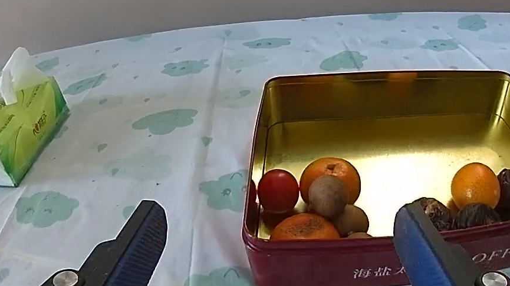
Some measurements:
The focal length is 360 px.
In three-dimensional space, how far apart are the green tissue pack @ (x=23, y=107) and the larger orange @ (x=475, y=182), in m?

Looks like 0.419 m.

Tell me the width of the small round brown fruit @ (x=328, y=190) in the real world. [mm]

About 25 mm, judging by the image.

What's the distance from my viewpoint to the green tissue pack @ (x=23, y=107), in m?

I'd say 0.313 m.

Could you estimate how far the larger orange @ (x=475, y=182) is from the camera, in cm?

It's 22.0 cm away.

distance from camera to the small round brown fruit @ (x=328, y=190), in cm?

Around 21.4 cm.

